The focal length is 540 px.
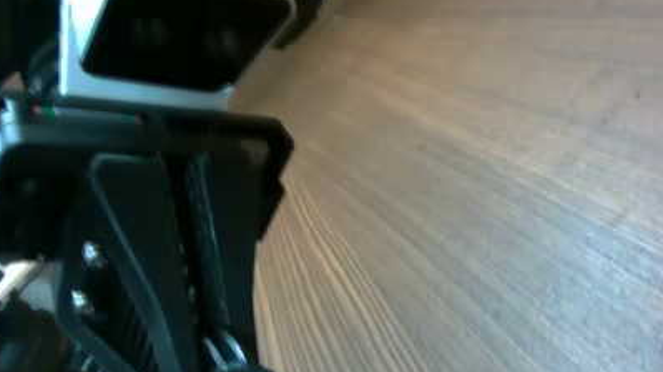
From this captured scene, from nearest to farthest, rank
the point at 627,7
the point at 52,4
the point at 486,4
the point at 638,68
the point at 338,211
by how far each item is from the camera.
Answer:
the point at 52,4 → the point at 638,68 → the point at 627,7 → the point at 338,211 → the point at 486,4

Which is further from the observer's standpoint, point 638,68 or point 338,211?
point 338,211

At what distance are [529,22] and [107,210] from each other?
448 millimetres

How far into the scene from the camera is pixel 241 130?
182mm

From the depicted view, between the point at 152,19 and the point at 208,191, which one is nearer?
the point at 152,19

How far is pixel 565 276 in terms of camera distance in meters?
0.290

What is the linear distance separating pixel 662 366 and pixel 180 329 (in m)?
0.210

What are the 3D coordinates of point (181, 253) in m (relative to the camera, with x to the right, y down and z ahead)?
(-0.039, 0.018, 0.138)

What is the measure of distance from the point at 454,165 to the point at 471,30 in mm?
195

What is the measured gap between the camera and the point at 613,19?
409mm

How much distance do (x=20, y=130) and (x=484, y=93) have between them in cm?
39.3

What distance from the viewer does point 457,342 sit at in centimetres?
30.6

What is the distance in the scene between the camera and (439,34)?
596 millimetres

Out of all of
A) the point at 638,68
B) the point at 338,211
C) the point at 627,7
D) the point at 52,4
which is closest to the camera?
the point at 52,4

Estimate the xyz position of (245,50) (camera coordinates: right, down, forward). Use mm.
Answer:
(-23, -36, 143)

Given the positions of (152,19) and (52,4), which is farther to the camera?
(52,4)

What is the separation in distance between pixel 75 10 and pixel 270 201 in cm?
8.4

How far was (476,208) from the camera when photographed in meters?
0.372

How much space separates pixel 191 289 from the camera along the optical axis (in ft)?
0.456

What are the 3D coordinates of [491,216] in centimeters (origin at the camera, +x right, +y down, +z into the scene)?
(10.5, 2.1, 35.7)

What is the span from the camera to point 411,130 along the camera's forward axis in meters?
0.501

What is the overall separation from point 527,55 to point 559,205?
17.7 cm

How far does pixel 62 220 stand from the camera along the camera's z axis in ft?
0.501
